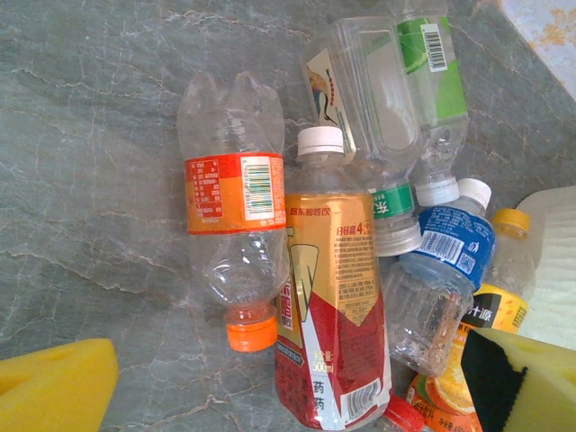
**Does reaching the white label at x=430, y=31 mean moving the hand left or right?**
right

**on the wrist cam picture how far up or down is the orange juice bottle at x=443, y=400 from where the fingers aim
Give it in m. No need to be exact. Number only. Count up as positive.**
-0.17

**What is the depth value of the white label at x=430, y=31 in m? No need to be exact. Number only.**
0.25

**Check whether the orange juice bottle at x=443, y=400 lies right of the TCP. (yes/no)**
yes

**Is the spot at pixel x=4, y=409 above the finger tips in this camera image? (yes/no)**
no

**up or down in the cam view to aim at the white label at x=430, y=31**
up

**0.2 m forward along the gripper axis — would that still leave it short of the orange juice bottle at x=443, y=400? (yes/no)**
no

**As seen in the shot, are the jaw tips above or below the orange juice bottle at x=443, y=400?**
above

